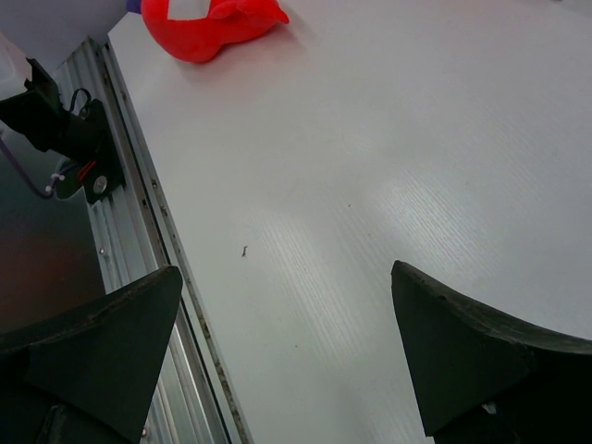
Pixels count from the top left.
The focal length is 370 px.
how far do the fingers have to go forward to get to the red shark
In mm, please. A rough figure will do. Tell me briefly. Around 398 mm forward.
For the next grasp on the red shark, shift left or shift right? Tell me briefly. Left!
